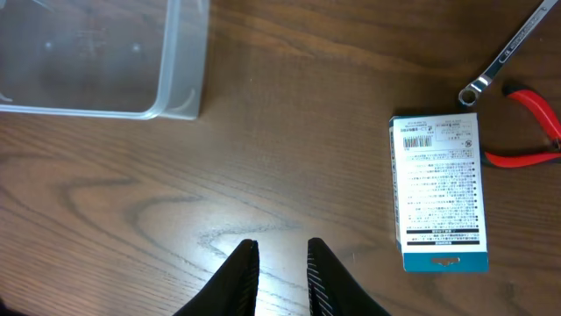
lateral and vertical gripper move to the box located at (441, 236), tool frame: 0.153 metres right, 0.108 metres down
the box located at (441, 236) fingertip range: 0.234 metres
